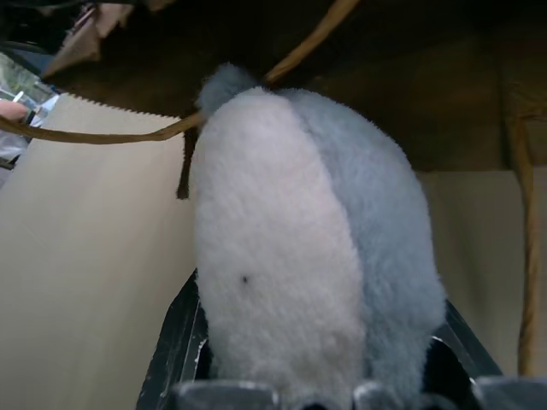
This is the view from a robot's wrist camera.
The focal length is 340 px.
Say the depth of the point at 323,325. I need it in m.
0.054 meters
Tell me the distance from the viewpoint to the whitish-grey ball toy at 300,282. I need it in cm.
5.4 centimeters
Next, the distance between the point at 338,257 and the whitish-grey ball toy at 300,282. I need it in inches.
0.3 inches
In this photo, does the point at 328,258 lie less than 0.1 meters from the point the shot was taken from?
yep
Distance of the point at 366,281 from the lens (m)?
0.055 meters
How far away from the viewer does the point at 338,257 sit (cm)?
5.5 centimeters
